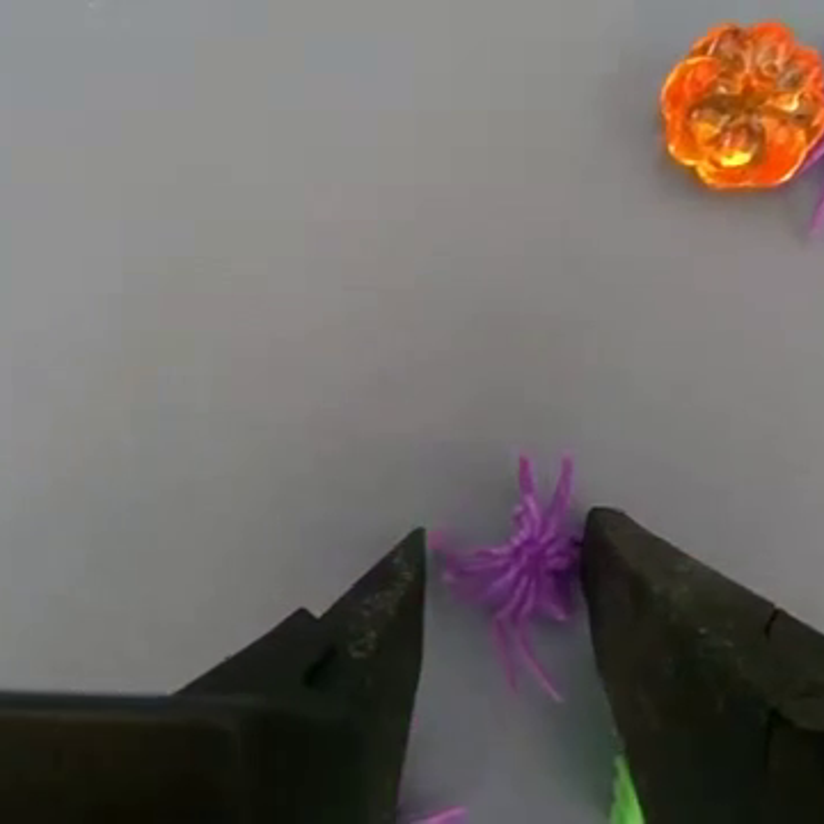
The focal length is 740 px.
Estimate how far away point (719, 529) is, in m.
0.109
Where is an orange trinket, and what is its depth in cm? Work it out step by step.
Position in the image: (742, 99)
Edges: (693, 171), (797, 43)
Size in pixels = √((797 - 693)² + (171 - 43)²) = 165 px
Physical size ≈ 2.2 cm
Distance = focal length × physical size / size in pixels = 740 × 2.2 / 165 = 9.9 cm
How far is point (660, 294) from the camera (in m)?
0.110
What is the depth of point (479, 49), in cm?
11.0
